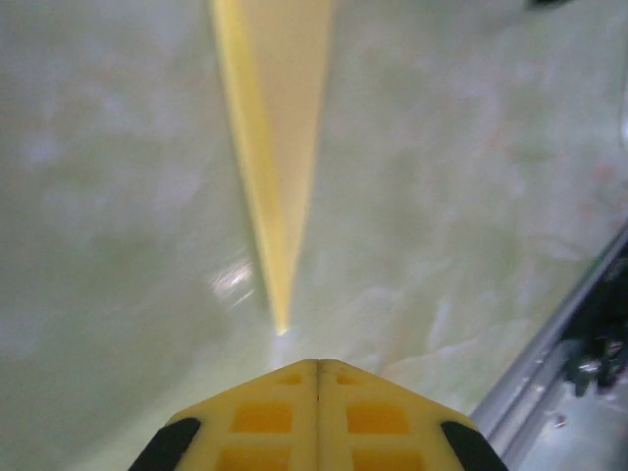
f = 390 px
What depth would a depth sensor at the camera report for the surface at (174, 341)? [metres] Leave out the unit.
0.099
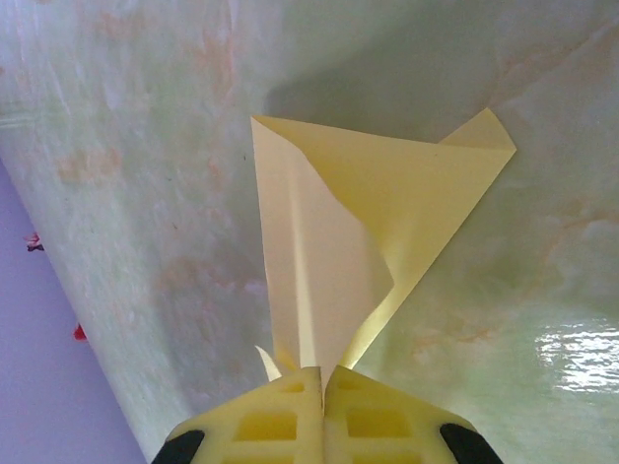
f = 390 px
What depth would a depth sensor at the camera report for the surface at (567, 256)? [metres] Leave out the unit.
0.086
